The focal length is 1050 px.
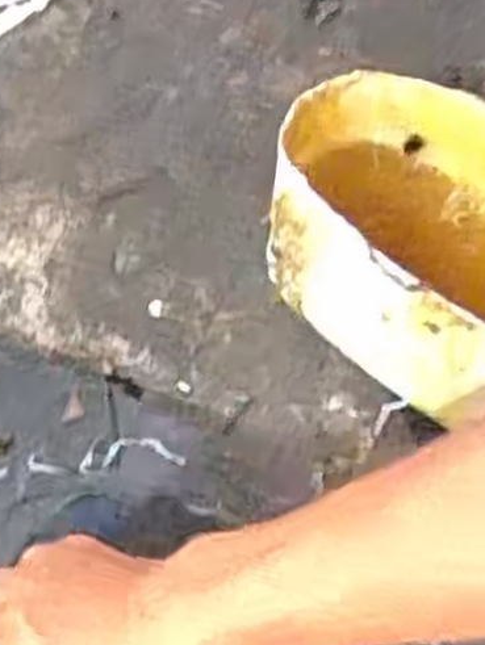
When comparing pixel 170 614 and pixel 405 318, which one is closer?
pixel 170 614

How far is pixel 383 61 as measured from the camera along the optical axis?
2.656 ft

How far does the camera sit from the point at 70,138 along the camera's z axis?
729mm

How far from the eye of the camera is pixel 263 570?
407 mm

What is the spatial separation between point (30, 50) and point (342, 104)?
301 mm

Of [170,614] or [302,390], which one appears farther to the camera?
[302,390]

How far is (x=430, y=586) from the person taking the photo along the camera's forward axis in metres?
0.390

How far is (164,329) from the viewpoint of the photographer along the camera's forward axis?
67.9cm

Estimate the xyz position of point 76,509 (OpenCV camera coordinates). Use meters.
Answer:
(-0.092, 0.102, 0.597)

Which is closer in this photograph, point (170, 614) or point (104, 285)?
point (170, 614)

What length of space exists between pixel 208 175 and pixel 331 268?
0.543 feet

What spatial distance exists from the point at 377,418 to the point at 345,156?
0.514 feet

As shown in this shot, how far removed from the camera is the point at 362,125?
637mm

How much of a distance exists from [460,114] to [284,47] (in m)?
0.234

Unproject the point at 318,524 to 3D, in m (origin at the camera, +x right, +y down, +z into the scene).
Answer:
(0.027, 0.073, 0.407)

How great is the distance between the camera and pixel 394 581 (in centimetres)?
39.1

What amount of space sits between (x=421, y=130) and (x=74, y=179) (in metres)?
0.238

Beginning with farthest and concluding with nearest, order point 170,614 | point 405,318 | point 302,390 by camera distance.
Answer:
point 302,390 → point 405,318 → point 170,614

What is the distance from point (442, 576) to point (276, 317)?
0.304 metres

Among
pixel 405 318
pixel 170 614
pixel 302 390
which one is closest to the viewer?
pixel 170 614

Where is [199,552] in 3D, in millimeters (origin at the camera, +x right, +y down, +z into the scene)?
(-18, 91, 440)

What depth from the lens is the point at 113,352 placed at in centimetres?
66.5

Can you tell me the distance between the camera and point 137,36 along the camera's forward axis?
2.621ft
